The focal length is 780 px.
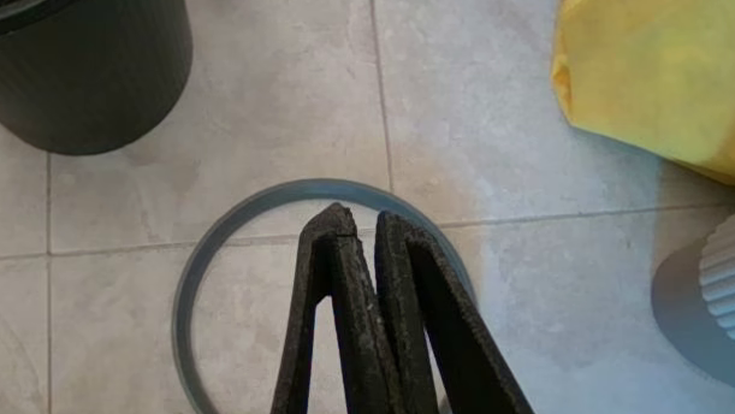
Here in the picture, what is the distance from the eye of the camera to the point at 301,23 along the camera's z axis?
0.730 m

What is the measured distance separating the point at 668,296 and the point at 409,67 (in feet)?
0.981

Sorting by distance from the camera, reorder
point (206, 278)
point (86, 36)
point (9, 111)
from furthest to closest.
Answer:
1. point (206, 278)
2. point (9, 111)
3. point (86, 36)

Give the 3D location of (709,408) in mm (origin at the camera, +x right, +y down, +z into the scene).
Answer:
(286, 170, 658)

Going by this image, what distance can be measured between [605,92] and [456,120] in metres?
0.129

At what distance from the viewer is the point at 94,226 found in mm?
667

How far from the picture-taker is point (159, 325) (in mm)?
645

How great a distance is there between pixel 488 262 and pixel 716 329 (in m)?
0.185

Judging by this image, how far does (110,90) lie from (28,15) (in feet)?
0.463

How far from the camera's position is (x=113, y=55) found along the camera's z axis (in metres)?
0.536

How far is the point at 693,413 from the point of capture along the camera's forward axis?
0.656 m

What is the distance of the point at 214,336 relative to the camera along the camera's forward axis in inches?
25.45

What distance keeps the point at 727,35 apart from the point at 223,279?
1.399 feet

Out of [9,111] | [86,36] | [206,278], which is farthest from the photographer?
[206,278]

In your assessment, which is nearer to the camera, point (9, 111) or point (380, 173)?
point (9, 111)

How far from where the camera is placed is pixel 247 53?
2.360 feet

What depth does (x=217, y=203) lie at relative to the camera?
68.1 centimetres

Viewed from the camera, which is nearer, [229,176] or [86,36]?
[86,36]

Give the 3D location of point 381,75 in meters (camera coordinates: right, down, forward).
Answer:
(0.011, -0.120, 0.720)

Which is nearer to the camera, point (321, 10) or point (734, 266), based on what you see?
point (734, 266)

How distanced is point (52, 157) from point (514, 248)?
0.420m

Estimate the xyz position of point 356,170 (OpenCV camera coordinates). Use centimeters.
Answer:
(-1.2, -3.2, 69.6)

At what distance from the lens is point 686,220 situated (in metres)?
0.701
